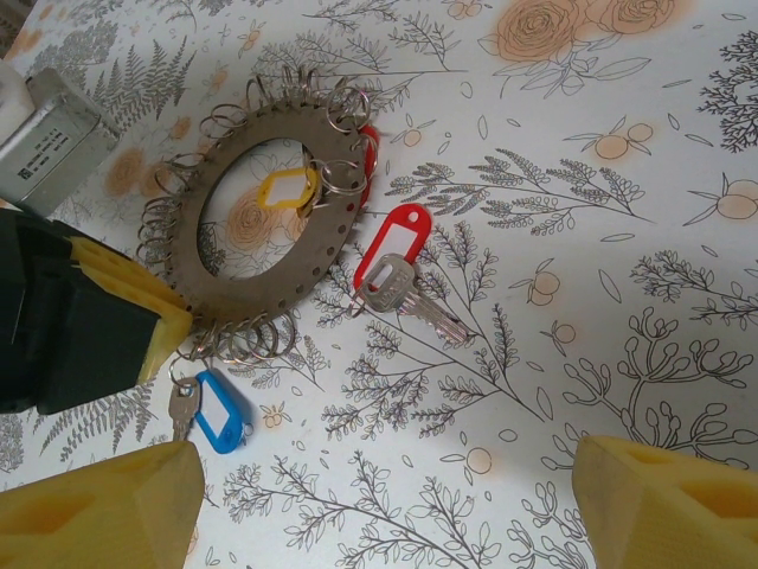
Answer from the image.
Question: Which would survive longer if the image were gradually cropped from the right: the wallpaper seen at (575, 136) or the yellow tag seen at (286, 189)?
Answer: The yellow tag

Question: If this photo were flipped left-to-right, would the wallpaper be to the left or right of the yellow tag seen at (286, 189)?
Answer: Left

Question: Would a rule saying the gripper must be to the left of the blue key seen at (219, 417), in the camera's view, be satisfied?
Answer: No

